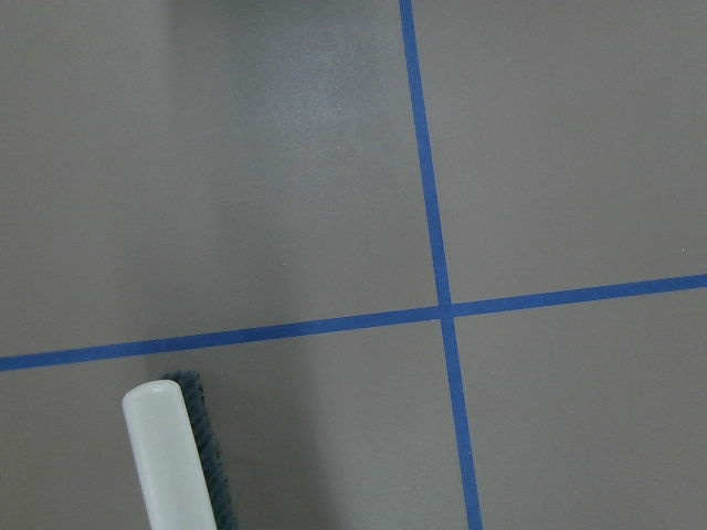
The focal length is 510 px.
How far does the surface at column 314, row 33 lie from the point of view of this shot?
A: 68.6 centimetres
B: 39.9 centimetres
Answer:
B
please estimate depth for the surface at column 302, row 43
A: 64.0 centimetres
B: 39.8 centimetres
Answer:
B
If I'm looking through this camera, how far away is the surface at column 689, row 357?
A: 10.2 centimetres
B: 15.8 centimetres
C: 24.3 centimetres
D: 37.6 centimetres
Answer:
D
Find the distance between the surface at column 228, row 277 and the camera.
A: 62.1 centimetres
B: 38.0 centimetres
Answer:
B
Please report the distance between the lens and the surface at column 294, row 27.
A: 28.2 centimetres
B: 20.0 centimetres
C: 39.9 centimetres
D: 56.5 centimetres
Answer:
C
Judging from the image, how far is the surface at column 294, row 27 from the surface at column 689, row 357?
A: 60.7 centimetres
B: 39.0 centimetres
Answer:
B
which one closer to camera, the surface at column 134, row 419 or the surface at column 682, row 19?
A: the surface at column 134, row 419
B: the surface at column 682, row 19
Answer:
A
Any idea how far the surface at column 314, row 33 is from the surface at column 134, row 419?
A: 30.6 centimetres
B: 12.2 centimetres
C: 48.6 centimetres
D: 19.3 centimetres
Answer:
A
